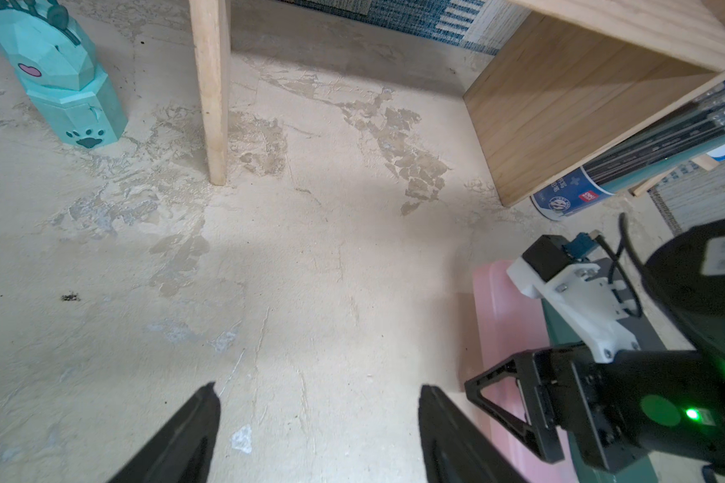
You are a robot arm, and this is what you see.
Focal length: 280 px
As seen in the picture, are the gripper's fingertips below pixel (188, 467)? no
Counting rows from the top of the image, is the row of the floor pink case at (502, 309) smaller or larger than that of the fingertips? smaller
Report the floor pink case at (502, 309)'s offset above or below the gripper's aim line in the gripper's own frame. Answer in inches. down 3.5 inches
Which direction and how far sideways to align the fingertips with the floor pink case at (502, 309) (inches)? right 6.9 inches
